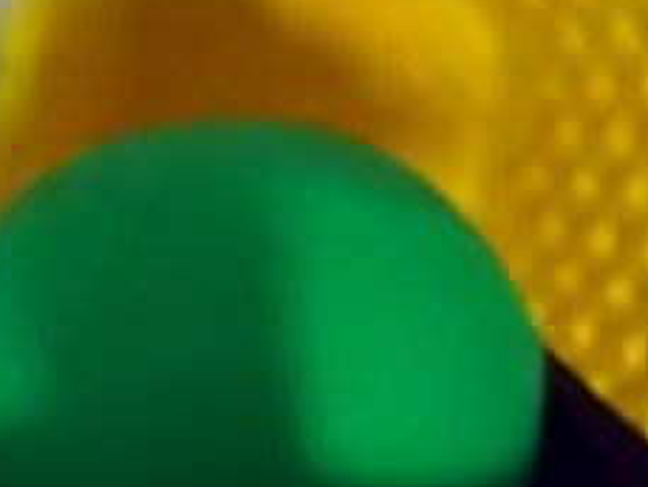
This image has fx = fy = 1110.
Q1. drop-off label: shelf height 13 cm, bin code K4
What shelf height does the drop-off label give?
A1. 13 cm

Q2. From where this photo was taken, how far away is the spot at pixel (89, 465), in cm?
A2. 10 cm.

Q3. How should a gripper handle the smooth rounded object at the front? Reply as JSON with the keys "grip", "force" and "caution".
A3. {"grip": "close evenly on opposite sides of the rounded object", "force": "start gently and tighten only if it slips", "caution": "its smooth, curved surface may slide or roll"}

Q4. What's nearer the camera in this picture, the spot at pixel (609, 208) or the spot at pixel (179, 338)?
A4. The spot at pixel (179, 338).

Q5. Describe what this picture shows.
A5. A blurry close-up shows a smooth, rounded green object in front of a yellow surface, with bumpy yellow texture on the right and a dark patch at the lower right.

Q6. Report the depth value at the point at (227, 383). Use cm.
A6. 10 cm from the camera.

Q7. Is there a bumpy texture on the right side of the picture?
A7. Yes, there is.

